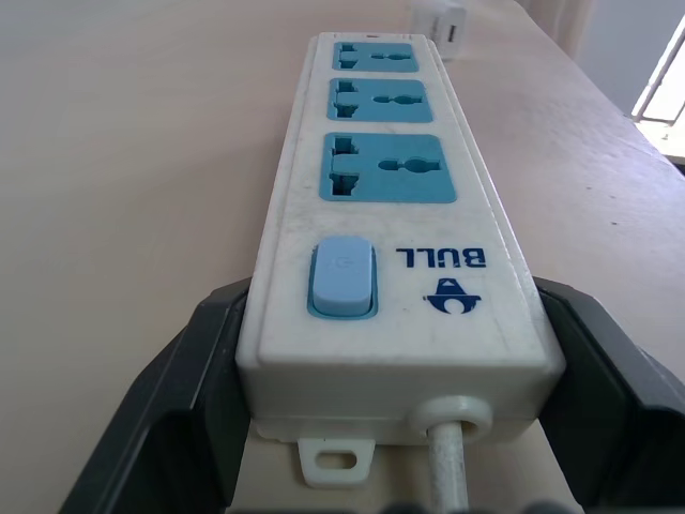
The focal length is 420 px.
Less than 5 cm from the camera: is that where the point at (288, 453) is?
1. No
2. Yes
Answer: 1
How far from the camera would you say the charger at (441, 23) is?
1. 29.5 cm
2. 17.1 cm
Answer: 1
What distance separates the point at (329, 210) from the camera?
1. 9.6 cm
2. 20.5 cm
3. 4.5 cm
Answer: 1
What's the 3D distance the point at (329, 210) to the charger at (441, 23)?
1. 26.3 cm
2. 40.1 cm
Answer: 1
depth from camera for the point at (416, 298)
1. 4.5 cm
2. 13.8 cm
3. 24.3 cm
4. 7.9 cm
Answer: 4
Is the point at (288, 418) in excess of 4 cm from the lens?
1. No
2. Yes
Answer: 2
